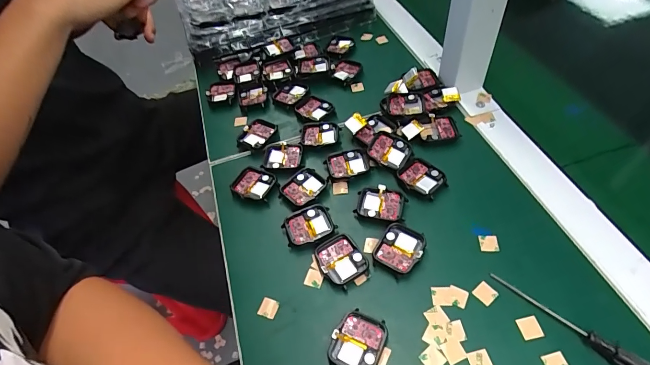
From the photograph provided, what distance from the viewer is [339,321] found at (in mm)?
301

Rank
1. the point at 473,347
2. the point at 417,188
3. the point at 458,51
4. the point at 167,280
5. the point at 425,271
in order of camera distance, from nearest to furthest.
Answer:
the point at 473,347 → the point at 425,271 → the point at 417,188 → the point at 458,51 → the point at 167,280

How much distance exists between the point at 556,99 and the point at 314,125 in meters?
0.588

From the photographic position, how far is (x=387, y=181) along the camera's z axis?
37.3 centimetres

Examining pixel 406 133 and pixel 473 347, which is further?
pixel 406 133

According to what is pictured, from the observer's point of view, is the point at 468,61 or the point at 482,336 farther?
the point at 468,61

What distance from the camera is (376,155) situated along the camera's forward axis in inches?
15.60

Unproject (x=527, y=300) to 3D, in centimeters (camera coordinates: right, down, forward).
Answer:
(16.3, 9.5, 29.8)

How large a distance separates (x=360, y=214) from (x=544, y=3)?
4.141 ft

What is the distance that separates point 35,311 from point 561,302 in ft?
1.267

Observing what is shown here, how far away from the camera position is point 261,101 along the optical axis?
480mm

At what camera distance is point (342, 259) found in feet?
1.086

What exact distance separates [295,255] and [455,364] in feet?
0.521

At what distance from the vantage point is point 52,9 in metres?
0.341

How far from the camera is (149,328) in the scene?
290mm

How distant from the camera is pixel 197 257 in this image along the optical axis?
1.901 ft

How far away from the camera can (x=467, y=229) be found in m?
0.340

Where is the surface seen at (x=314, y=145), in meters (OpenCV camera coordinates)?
(-0.012, -0.042, 0.424)

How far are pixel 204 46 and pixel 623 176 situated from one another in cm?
86.7

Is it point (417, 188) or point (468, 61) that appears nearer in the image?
point (417, 188)

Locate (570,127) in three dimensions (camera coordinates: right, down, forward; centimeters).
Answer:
(50.7, -11.4, 76.8)

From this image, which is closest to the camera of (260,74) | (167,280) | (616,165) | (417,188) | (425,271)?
(425,271)

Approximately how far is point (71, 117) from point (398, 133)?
1.558 ft
